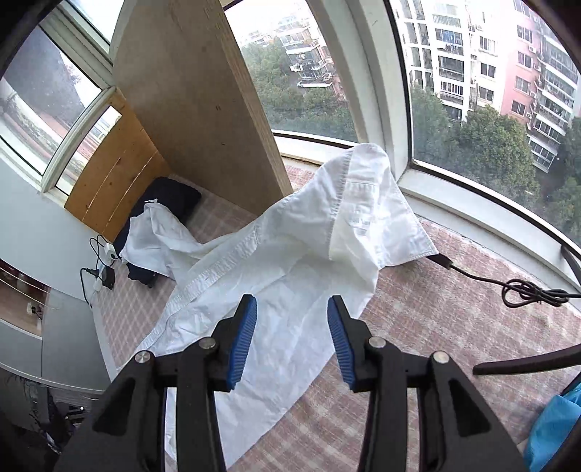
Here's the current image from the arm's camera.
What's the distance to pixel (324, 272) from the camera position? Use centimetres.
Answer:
about 27 centimetres
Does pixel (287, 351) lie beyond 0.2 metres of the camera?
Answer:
yes
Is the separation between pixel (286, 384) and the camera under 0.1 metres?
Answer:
no
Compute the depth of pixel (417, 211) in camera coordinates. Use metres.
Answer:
about 0.25 metres
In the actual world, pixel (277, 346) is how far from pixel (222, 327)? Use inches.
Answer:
about 7 inches
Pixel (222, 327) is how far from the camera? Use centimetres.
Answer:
about 9 centimetres
